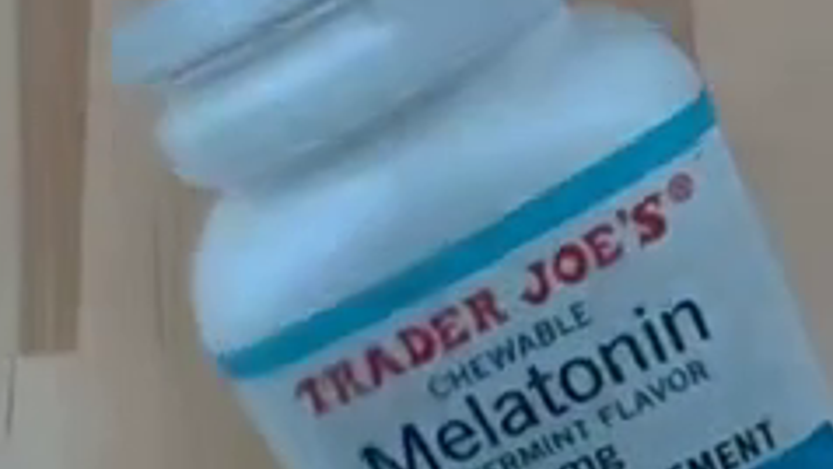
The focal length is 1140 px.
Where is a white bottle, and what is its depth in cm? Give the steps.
Location: (505, 330)
Edges: (262, 434), (730, 159)
Apparent size = √((730 − 262)² + (434 − 159)²) = 543 px
Physical size ≈ 5.0 cm
Depth = focal length × physical size ÷ apparent size = 1140 × 5.0 ÷ 543 = 10.5 cm
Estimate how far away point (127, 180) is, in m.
0.16
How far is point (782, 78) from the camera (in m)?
0.15
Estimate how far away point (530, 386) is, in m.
0.10
